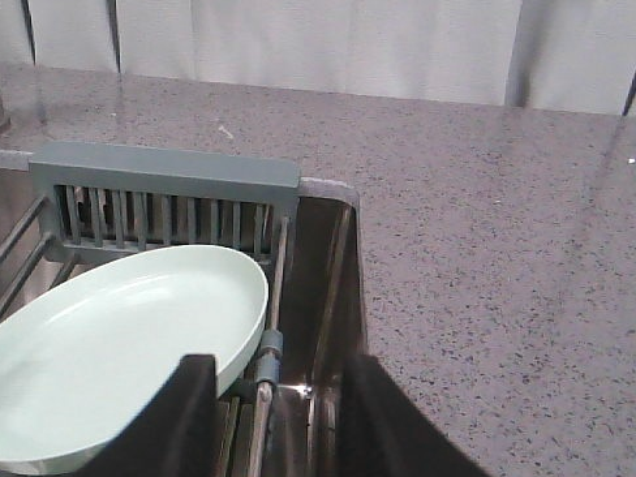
Euclidean distance point column 241, row 260 to point column 338, row 22 (cm): 30.0
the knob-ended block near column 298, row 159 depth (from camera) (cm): Not found.
